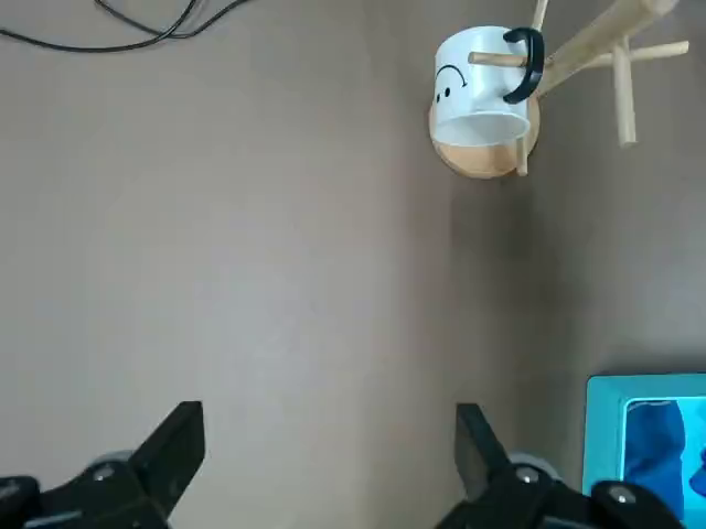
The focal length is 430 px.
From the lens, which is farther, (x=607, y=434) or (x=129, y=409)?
(x=129, y=409)

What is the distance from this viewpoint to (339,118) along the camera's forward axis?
0.59 meters

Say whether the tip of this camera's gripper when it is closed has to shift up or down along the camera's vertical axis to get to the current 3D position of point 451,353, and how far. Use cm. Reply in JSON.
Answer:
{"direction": "down", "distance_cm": 7.1}

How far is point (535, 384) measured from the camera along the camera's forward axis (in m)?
0.64

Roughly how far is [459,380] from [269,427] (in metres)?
0.29

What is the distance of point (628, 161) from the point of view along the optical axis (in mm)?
600

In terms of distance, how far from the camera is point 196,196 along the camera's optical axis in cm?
59.5

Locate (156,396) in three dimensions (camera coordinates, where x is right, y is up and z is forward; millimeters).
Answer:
(-294, -186, 628)

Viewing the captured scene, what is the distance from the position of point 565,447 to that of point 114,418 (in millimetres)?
683

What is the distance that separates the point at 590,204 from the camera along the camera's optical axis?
1.992 ft

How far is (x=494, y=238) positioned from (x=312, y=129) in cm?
29.9

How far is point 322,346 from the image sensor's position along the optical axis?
0.62m

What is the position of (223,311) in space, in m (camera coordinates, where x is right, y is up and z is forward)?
(-0.189, -0.059, 0.615)

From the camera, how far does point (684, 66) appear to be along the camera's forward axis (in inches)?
23.04

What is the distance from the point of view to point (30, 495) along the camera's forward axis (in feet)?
0.30

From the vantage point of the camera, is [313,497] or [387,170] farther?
[313,497]

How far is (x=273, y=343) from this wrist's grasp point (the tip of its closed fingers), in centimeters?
48.2

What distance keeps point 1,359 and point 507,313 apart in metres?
0.74

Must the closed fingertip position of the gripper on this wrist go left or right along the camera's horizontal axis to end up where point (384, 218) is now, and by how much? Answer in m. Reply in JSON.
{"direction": "right", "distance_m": 0.050}

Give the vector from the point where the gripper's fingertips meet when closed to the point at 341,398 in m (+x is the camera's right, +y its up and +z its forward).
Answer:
(-0.012, -0.139, 0.479)

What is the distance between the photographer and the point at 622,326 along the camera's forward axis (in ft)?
2.07

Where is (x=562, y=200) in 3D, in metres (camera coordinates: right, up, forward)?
(0.295, 0.101, 0.606)

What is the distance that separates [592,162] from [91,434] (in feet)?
2.73

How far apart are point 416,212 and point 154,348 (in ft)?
1.40

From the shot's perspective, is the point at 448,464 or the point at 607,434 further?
the point at 448,464
